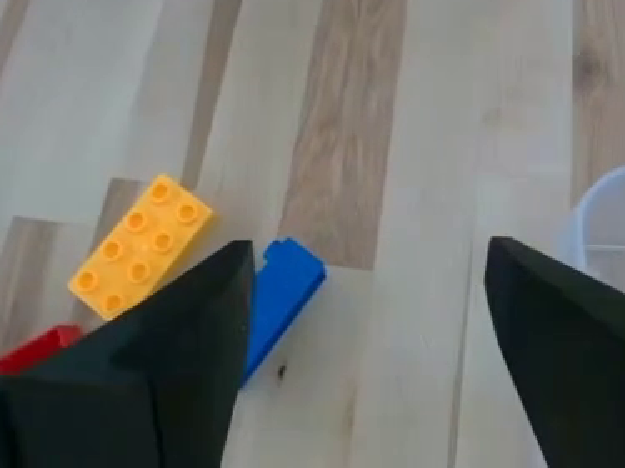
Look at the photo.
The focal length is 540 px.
Operator: From the viewpoint of someone looking back toward the camera, is the blue block at pixel (282, 287) left of the yellow block at pixel (139, 250)?
Robot: Yes
Operator: If this picture were rotated 180 degrees, would the yellow block at pixel (139, 250) end up to the right or left of the blue block at pixel (282, 287)?
Robot: Right
